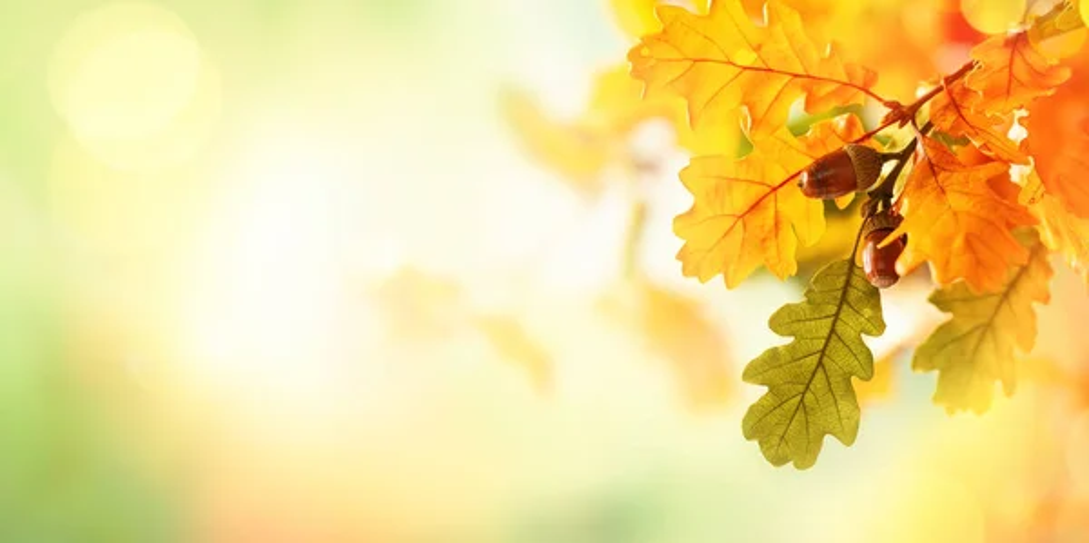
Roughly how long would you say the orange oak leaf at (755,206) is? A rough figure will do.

0.08 meters

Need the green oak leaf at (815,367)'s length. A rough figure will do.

0.07 meters

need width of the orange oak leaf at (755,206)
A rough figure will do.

0.05 meters

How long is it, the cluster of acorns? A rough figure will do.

0.05 meters

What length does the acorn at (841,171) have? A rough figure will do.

0.03 meters

